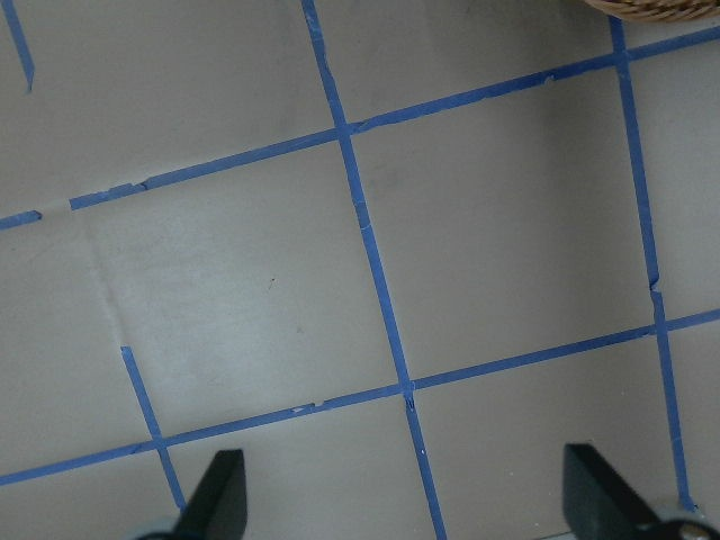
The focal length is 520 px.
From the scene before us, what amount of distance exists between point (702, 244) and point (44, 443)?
0.640 m

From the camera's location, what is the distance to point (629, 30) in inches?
16.55

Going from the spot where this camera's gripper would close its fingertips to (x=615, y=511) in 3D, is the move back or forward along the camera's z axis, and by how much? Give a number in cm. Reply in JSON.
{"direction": "back", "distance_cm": 4.6}

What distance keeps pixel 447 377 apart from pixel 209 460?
0.244 meters

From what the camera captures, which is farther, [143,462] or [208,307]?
[143,462]

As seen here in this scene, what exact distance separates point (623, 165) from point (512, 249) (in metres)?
0.115

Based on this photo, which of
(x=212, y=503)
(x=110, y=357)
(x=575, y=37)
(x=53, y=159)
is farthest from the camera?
(x=110, y=357)

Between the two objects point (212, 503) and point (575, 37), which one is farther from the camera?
point (575, 37)

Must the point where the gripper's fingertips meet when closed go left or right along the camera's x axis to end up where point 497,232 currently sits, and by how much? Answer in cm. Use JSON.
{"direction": "right", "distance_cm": 10.6}

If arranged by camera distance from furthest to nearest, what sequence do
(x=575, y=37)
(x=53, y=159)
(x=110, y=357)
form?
(x=110, y=357) > (x=53, y=159) > (x=575, y=37)

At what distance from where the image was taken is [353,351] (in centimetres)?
48.2

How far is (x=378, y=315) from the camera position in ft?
1.558

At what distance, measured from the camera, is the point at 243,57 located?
1.419ft

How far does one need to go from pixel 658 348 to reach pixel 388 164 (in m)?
0.297

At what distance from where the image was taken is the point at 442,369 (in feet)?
1.589

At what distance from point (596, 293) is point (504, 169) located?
14.0 cm

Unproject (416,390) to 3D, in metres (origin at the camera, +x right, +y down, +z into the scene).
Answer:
(0.051, 0.113, 0.489)

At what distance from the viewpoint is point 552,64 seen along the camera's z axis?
428 millimetres

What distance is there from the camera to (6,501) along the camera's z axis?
52.4cm

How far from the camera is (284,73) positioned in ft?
1.424

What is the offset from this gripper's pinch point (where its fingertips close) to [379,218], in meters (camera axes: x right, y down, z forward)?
(0.003, -0.102, 0.297)

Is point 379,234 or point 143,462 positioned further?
point 143,462

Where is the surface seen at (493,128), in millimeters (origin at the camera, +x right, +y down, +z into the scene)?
(110, -119, 439)

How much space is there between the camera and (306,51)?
43.0cm

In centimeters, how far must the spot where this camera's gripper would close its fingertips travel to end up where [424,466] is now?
37.3

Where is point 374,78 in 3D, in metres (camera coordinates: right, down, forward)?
(0.010, -0.159, 0.433)

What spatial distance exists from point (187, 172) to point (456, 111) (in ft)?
0.771
